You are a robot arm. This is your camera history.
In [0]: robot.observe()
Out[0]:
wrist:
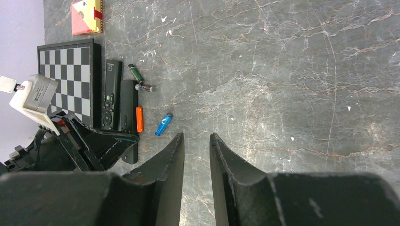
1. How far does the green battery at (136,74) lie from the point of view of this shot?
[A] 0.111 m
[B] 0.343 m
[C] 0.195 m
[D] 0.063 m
[B]
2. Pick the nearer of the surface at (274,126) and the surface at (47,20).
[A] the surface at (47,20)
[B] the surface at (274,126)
[B]
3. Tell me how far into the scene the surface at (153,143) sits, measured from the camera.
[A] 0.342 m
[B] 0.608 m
[A]
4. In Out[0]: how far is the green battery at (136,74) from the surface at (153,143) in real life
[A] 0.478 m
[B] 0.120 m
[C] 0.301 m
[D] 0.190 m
[B]
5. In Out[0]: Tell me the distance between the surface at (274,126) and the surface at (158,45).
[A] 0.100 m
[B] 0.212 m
[B]
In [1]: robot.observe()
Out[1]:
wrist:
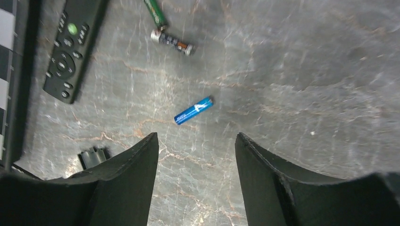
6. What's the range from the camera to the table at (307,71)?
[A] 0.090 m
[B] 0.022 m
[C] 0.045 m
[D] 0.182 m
[D]
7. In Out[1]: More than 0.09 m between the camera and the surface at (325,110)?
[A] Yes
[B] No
[A]
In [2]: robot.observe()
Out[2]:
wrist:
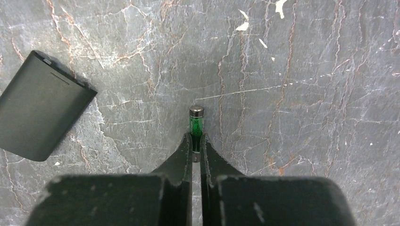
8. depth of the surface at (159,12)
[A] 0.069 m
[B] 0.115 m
[B]
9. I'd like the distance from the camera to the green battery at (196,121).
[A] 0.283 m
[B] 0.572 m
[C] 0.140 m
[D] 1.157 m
[C]
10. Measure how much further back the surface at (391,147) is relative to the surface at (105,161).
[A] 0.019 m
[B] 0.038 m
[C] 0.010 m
[B]
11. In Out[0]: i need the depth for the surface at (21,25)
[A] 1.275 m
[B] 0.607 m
[B]
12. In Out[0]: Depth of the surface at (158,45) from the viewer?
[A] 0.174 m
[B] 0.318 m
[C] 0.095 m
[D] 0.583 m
[B]
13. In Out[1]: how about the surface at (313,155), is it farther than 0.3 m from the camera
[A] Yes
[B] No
[B]
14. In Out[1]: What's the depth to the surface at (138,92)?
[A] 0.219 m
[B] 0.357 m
[A]
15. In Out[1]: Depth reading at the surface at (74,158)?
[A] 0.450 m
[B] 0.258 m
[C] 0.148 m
[B]
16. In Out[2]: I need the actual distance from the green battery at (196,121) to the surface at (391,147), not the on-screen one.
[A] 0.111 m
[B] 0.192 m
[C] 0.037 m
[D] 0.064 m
[B]
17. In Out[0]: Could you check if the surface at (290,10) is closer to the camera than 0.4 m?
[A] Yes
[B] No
[A]
